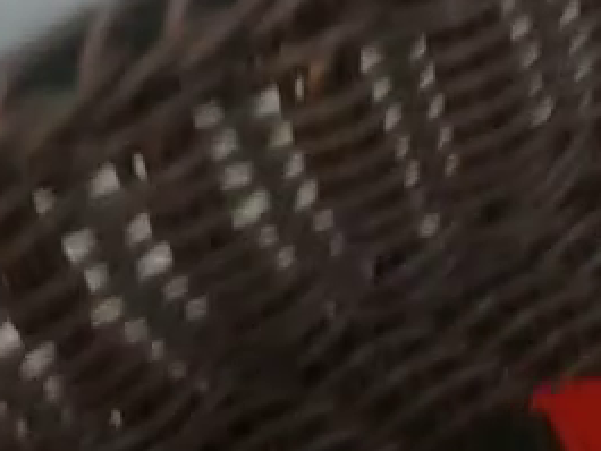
Please report the distance between the lens and point [32, 182]. No need to be exact.
The camera is 0.16 metres from point [32, 182].
Estimate the distance from the camera to point [105, 157]. No need to be exact.
It's 0.17 metres away.
depth from camera for point [280, 359]
No need to be exact.
That's 0.20 metres.
In this picture, how far from the camera is point [527, 3]? No need to be exact.
Depth: 0.19 metres.
How far away from the viewer does point [180, 193] sit? No need to be exact.
Depth: 0.18 metres.
Work out how far point [78, 205] is from the camera's viewpoint. No need to be exact.
That's 0.17 metres.
